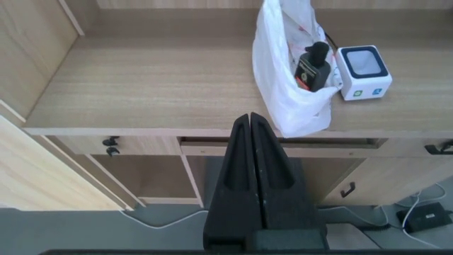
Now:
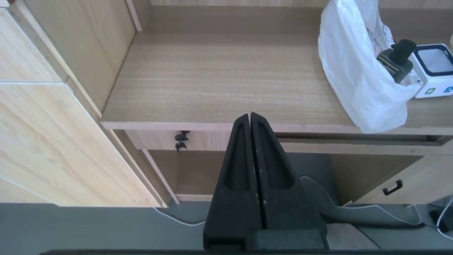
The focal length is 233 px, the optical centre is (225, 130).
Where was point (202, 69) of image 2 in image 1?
[135, 74]
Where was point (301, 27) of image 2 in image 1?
[246, 29]
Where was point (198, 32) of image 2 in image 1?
[140, 35]
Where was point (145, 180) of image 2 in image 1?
[98, 184]
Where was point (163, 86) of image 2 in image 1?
[94, 91]
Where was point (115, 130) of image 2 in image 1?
[46, 136]
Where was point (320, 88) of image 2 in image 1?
[251, 92]
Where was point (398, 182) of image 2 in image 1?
[352, 184]
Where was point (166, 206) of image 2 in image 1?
[132, 209]
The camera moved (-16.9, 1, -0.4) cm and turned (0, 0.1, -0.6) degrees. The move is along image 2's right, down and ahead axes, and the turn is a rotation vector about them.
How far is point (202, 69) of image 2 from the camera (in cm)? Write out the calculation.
In image 1: (135, 74)
Lens distortion: small
With the camera's turn undone = (135, 74) rotated by (0, -0.1, 0.6) degrees = (135, 73)
Shift in x = 135 − 202 = -67 px
Pixels from centre = 135 − 225 = -90 px
Depth = (focal length × move right − pixels from centre × move ahead) / shift = (233 × (-16.9) − (-90) × (-0.4)) / (-67) = (-3937.7 − 36) / (-67) = -3973.7 / (-67) = 59.3 cm
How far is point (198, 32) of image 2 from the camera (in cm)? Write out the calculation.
In image 1: (140, 35)
Lens distortion: small
With the camera's turn undone = (140, 35) rotated by (0, -0.1, 0.6) degrees = (141, 34)
Shift in x = 141 − 198 = -57 px
Pixels from centre = 141 − 225 = -84 px
Depth = (focal length × move right − pixels from centre × move ahead) / shift = (233 × (-16.9) − (-84) × (-0.4)) / (-57) = (-3937.7 − 33.6) / (-57) = -3971.3 / (-57) = 69.7 cm
